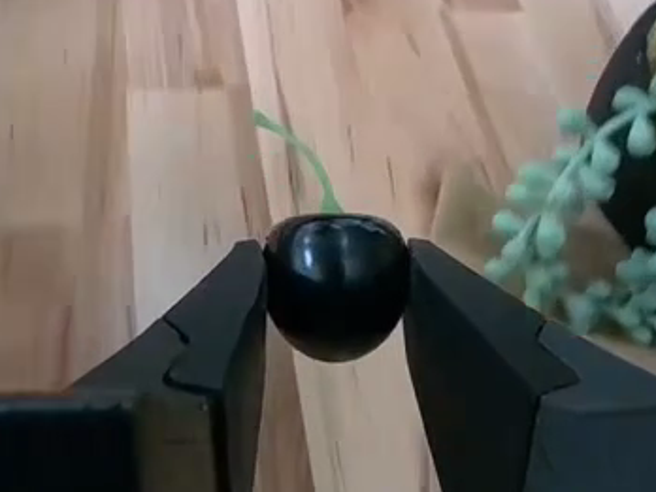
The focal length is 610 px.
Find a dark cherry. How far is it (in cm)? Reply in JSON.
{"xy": [336, 255], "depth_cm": 9.7}
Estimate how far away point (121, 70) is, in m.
0.215
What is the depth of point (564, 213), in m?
0.179
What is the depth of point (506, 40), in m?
0.266
